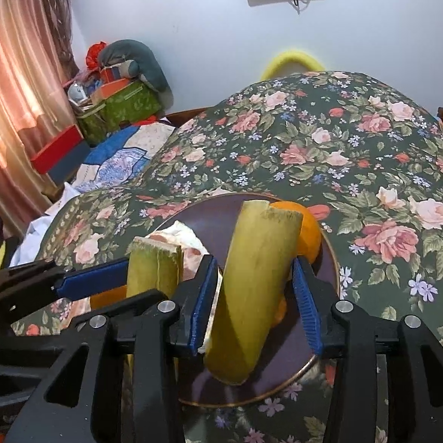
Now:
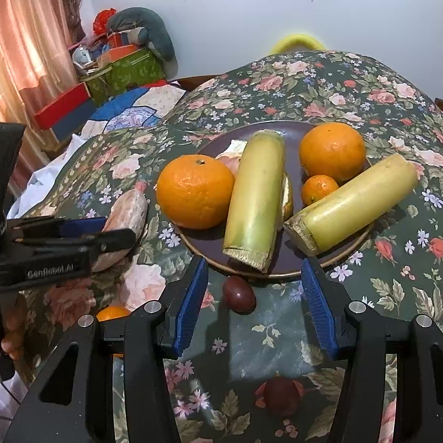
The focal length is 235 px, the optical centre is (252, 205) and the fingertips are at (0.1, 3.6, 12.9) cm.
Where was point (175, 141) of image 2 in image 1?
[131, 219]
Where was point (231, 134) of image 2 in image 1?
[181, 215]
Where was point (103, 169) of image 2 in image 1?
[69, 249]
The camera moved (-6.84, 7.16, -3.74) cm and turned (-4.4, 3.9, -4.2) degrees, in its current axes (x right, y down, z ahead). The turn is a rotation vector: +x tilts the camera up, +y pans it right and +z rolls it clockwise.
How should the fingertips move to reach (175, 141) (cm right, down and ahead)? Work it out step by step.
In image 1: (131, 219)
Lens distortion: too large to triangulate
Estimated depth ~ 30.5 cm
Right of the camera ~ -10.8 cm
Down from the camera ~ -8.9 cm
From the fingertips = (right, down, depth) - fingertips = (-10.8, -8.9, 30.5) - (0.1, 3.6, 12.9) = (-10.9, -12.5, 17.6) cm
Between the fingers? no
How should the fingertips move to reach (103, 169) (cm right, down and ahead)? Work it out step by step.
In image 1: (69, 249)
Lens distortion: too large to triangulate
Estimated depth ~ 26.7 cm
Right of the camera ~ -20.0 cm
Down from the camera ~ -4.9 cm
From the fingertips = (right, down, depth) - fingertips = (-20.0, -4.9, 26.7) - (0.1, 3.6, 12.9) = (-20.1, -8.5, 13.8) cm
Between the fingers? no
